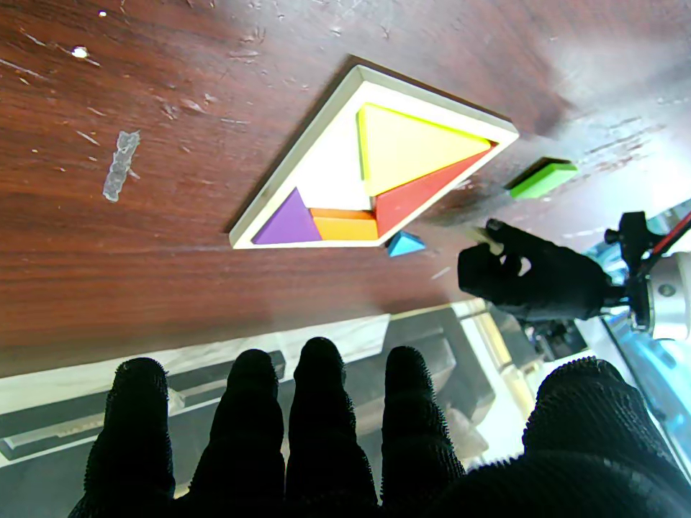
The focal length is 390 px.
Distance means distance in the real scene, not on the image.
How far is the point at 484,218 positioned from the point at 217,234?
0.322 metres

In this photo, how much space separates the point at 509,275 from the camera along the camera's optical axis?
1.339 feet

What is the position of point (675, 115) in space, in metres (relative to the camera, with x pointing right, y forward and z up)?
(0.312, 0.388, 0.136)

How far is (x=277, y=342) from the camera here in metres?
0.659

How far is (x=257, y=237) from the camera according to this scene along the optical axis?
0.980 ft

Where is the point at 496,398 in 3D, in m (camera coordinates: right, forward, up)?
(0.387, 1.036, -0.359)

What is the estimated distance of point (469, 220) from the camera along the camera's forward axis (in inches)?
18.20

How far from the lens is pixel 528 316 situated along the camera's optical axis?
40.3 cm

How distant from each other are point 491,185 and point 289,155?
23.4 centimetres

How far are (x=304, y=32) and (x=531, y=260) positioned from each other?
323 mm

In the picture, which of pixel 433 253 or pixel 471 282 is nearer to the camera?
pixel 471 282

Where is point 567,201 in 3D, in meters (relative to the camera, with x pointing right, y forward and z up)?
(0.292, 0.536, 0.076)

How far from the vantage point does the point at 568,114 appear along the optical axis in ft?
1.021

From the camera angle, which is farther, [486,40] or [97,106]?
[486,40]

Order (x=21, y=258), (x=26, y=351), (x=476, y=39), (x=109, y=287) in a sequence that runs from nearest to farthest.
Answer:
(x=476, y=39), (x=21, y=258), (x=109, y=287), (x=26, y=351)

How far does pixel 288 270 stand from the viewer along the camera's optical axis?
0.414m

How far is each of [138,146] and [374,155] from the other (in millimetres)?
141

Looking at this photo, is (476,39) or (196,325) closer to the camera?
(476,39)

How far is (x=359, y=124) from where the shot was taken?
0.227m

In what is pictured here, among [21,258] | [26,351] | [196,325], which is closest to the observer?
[21,258]

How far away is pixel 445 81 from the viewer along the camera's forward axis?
225mm

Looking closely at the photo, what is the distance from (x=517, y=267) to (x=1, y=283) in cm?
43.6

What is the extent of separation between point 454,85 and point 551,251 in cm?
23.0
